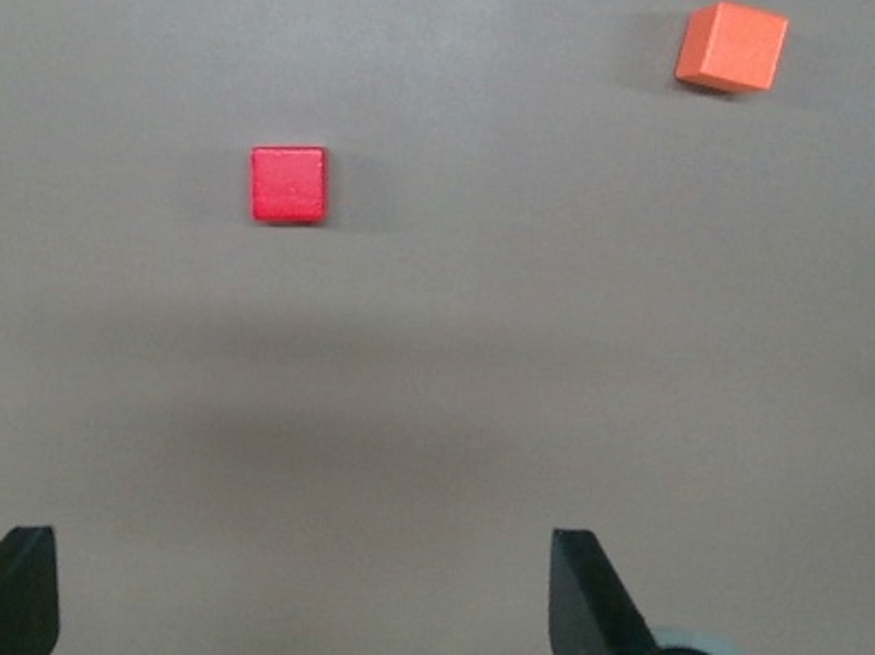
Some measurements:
**Question:** To centre the orange block at pixel (733, 39) in the shot, which way should the camera pan, right or left?
**Answer:** right

**Question:** Seen from behind a backlit sign showing this photo, does the orange block at pixel (733, 39) appear to the left or right of the red block at pixel (288, 174)?
**Answer:** left

